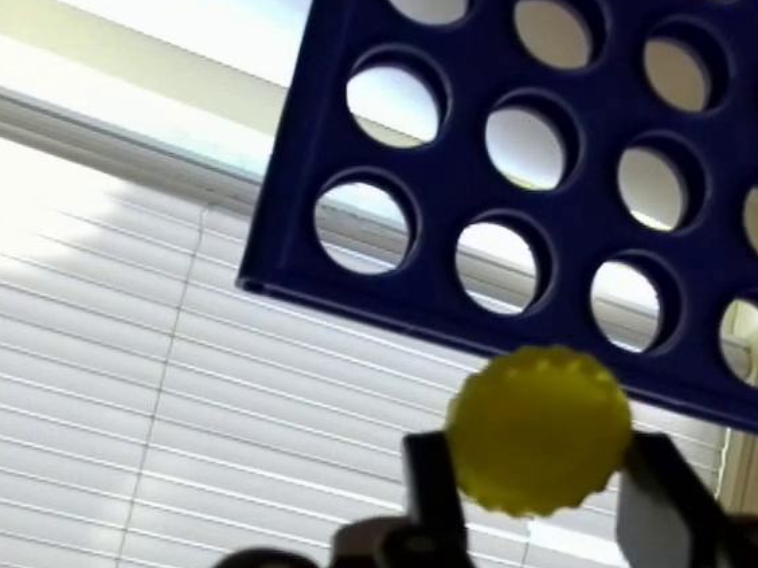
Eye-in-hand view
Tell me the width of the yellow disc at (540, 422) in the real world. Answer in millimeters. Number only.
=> 30
